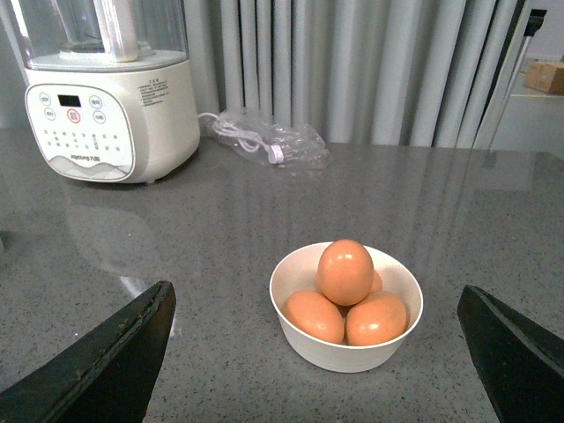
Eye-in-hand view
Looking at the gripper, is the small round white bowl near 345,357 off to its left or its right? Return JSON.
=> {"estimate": "right"}
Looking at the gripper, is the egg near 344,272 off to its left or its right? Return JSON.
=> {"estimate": "right"}
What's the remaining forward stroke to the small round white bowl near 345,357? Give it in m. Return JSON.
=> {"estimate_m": 0.082}
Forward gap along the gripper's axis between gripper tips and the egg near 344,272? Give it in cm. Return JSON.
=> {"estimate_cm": 12.1}
